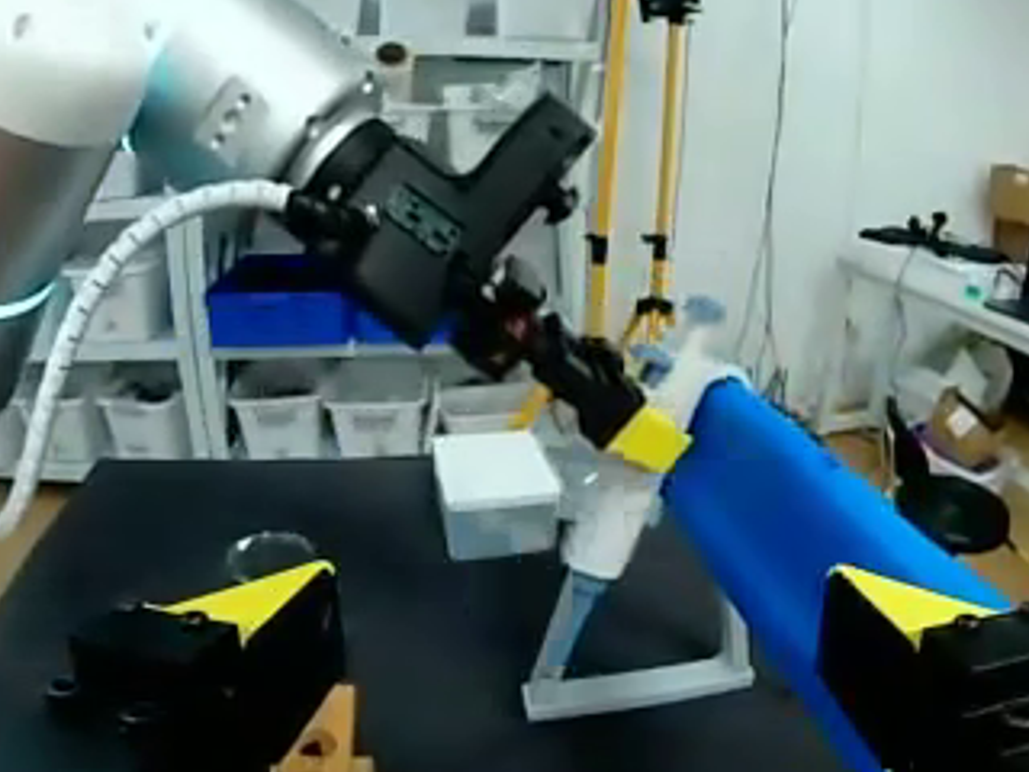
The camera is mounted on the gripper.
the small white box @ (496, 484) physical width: 4.0 inches
